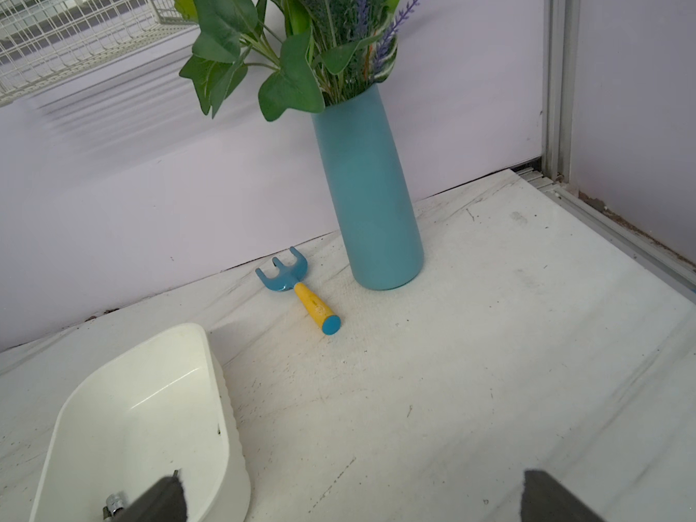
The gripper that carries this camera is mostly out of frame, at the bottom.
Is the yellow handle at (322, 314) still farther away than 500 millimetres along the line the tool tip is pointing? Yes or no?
No

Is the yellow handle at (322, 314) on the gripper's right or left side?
Left

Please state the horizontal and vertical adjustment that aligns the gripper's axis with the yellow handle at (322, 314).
36 millimetres left, 121 millimetres down

